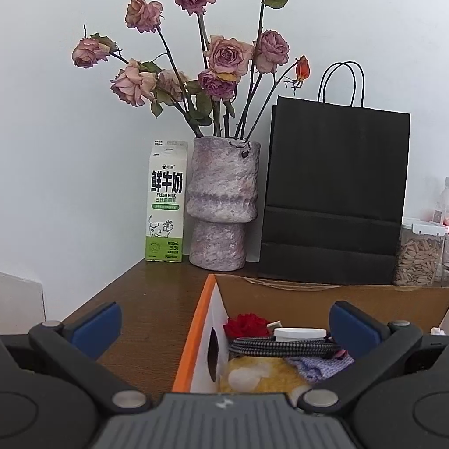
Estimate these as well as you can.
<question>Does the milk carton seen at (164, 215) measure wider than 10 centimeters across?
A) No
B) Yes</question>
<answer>A</answer>
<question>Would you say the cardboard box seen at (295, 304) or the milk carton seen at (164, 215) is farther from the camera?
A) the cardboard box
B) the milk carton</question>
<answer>B</answer>
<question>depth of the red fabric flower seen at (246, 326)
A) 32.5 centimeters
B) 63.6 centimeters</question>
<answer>A</answer>
